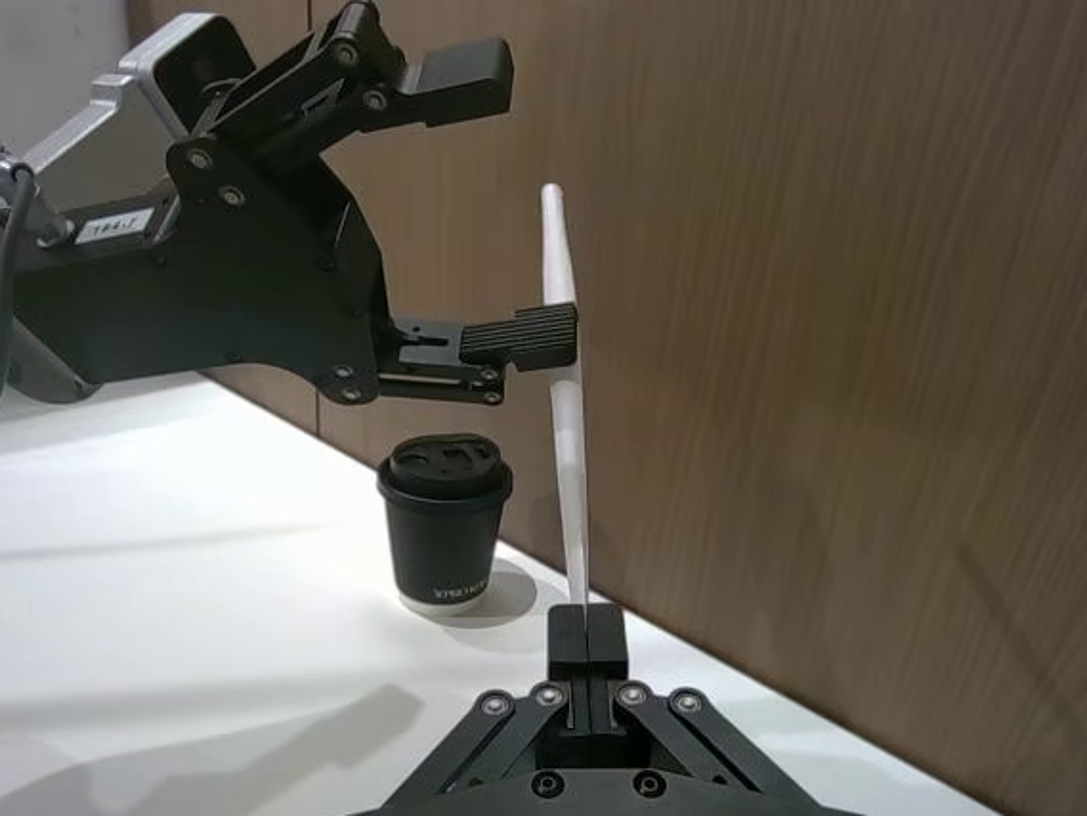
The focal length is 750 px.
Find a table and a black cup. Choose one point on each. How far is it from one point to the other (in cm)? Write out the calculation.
Table: pixel (151, 574), depth: about 52.0 cm
Black cup: pixel (444, 526), depth: about 46.6 cm
Offset across the image: about 21.4 cm
Depth offset = 52.0 - 46.6 = 5.4 cm
Total distance = sqrt(offset across the image^2 + depth offset^2) = sqrt(21.4^2 + 5.4^2) = 22.1 cm
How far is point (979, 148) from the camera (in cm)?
32.5
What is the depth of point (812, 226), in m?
0.381
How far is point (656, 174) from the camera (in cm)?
43.3
